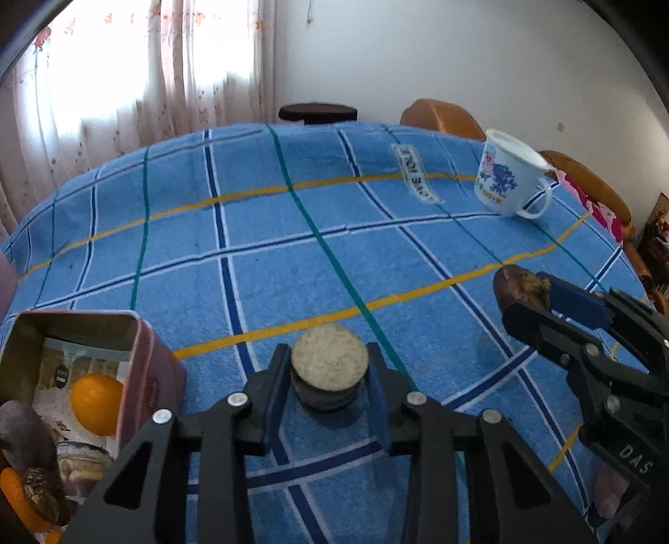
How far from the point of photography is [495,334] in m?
0.147

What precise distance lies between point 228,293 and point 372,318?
0.312 feet

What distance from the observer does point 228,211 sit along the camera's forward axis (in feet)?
0.731

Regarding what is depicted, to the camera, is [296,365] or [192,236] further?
[192,236]

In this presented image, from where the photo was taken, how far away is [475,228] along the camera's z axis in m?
0.240

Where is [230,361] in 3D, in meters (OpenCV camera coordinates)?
(-0.053, 0.042, 0.130)

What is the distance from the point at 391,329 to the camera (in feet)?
0.496

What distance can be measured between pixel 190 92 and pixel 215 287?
4.868ft

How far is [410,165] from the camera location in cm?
28.3

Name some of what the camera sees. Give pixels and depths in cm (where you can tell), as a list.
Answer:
- open reddish rectangular tin (138, 368): 8.0 cm
- round orange fruit (97, 404)

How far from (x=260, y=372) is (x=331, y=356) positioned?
0.030m

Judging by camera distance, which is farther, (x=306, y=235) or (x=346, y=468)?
(x=306, y=235)

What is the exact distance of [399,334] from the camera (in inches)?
5.87

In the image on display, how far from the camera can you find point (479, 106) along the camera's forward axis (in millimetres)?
1586

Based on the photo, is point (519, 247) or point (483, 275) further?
point (519, 247)

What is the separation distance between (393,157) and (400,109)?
7.153 ft

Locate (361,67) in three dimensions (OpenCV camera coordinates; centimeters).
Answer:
(29.5, -189.9, 159.4)

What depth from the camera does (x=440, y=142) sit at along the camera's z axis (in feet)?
0.996
